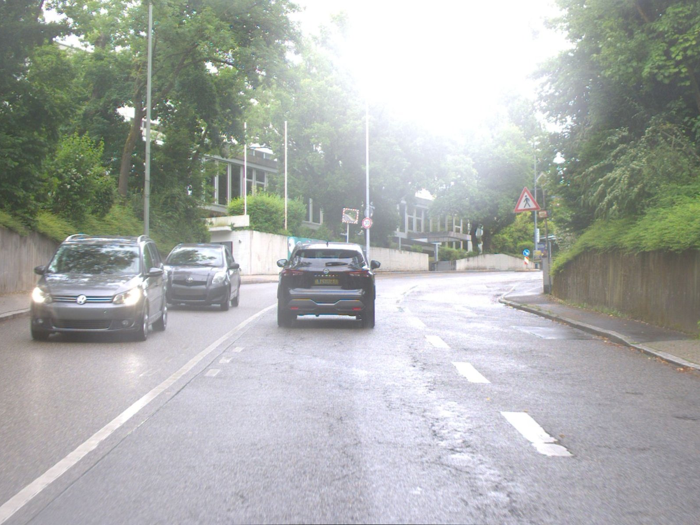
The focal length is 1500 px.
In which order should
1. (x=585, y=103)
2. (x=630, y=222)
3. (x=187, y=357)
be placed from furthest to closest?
1. (x=585, y=103)
2. (x=630, y=222)
3. (x=187, y=357)

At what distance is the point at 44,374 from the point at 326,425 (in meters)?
5.35

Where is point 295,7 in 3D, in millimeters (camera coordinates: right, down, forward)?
(-1937, -9089, 53806)

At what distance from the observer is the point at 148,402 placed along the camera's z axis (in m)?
13.8

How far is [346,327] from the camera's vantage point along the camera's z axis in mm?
26807

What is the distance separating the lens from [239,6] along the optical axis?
53339mm

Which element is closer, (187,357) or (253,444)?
(253,444)

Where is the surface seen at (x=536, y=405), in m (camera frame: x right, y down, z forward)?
(1.78, 1.35, 14.29)

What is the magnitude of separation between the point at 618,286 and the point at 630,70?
549 cm

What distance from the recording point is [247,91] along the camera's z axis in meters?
62.2

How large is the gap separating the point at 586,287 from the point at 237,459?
29645 mm

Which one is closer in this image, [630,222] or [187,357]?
[187,357]

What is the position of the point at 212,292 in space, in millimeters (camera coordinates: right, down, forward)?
(-3116, 683, 34099)

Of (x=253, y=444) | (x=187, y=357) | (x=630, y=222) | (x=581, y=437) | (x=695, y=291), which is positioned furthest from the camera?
(x=630, y=222)

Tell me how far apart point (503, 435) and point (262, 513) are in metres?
4.03

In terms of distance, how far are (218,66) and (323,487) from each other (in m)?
54.0

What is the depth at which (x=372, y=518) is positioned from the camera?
27.1 ft

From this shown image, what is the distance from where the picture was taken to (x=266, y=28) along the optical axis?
57.0 m

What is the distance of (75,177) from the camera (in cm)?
4083

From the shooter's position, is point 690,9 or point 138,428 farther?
point 690,9

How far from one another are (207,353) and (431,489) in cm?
1090

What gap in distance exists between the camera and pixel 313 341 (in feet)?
73.8

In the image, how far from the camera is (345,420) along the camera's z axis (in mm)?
12773
